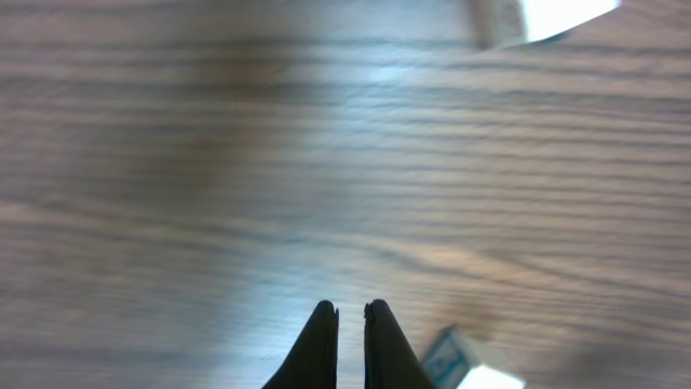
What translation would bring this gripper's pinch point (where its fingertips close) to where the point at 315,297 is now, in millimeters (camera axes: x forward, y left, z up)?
(76, 14, -16)

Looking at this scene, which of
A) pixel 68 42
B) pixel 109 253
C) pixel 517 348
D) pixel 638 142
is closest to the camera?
pixel 68 42

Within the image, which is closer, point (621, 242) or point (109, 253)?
point (109, 253)

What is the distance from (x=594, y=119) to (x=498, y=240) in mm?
72

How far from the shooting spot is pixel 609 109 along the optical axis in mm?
163

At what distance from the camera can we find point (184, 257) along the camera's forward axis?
0.510ft

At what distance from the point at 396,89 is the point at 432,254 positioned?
0.08 meters

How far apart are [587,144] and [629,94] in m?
0.03

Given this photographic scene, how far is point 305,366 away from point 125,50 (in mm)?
129

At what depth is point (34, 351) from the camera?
159 mm

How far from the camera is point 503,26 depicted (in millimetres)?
142

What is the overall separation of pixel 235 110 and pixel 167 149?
3.2cm

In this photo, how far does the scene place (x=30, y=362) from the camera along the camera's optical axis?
6.30 inches

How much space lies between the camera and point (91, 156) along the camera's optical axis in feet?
0.45

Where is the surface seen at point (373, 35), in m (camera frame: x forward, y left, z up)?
(0.139, -0.010, 0.063)

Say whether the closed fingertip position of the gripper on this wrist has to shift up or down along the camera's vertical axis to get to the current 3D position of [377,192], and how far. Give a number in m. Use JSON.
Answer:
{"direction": "up", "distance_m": 0.035}

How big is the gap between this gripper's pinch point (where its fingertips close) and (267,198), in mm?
74

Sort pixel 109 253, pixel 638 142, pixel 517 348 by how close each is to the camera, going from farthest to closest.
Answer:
pixel 517 348, pixel 638 142, pixel 109 253

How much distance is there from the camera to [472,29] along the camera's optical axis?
0.14 metres

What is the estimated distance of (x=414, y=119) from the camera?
15.1 centimetres

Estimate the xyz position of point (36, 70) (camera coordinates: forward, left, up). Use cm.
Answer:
(12.5, 11.2, 4.5)

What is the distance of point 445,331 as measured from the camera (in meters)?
0.19

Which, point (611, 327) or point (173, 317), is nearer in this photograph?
point (173, 317)

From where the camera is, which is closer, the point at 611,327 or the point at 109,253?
the point at 109,253

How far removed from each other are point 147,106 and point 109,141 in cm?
2.1

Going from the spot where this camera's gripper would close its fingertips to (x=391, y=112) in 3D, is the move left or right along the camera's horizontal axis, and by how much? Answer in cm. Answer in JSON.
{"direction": "right", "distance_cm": 2.0}

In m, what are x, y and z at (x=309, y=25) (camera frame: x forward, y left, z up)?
(0.134, 0.014, 0.065)
